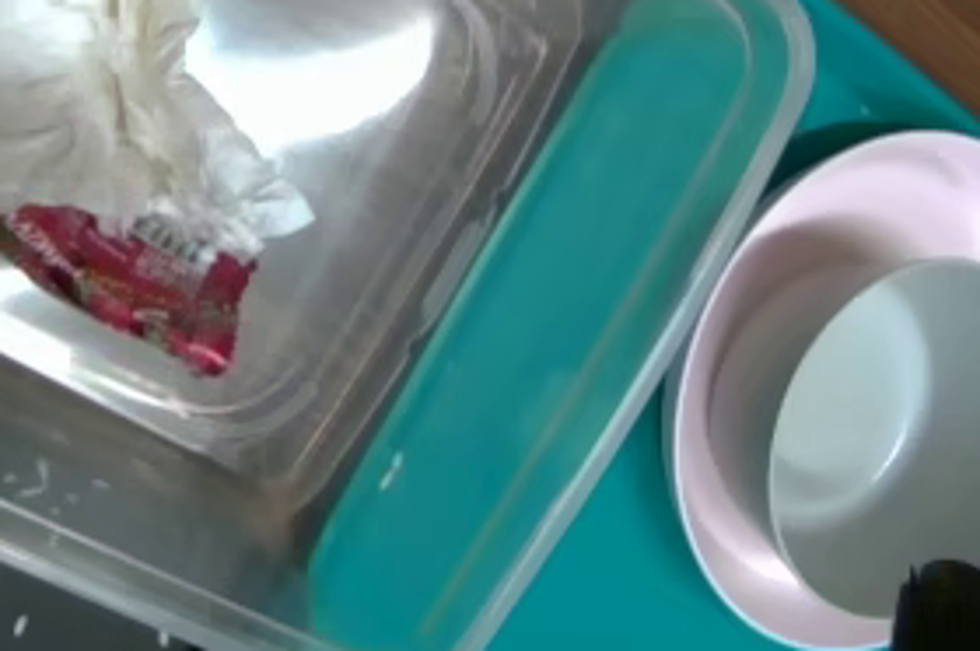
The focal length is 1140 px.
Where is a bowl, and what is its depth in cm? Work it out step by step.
Location: (915, 439)
Opposite edges: (867, 612), (958, 260)
Size in pixels = √((958 - 867)² + (612 - 260)²) = 364 px
Real size ≈ 12.3 cm
Distance from the camera = focal length × real size / size in pixels = 1140 × 12.3 / 364 = 38.5 cm
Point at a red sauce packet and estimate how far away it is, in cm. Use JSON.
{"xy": [159, 285], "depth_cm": 28.2}
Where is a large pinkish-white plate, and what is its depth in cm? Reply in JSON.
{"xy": [922, 197], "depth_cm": 39.6}
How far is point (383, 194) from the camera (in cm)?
33.8
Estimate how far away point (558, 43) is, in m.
0.34
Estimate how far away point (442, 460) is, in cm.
33.9
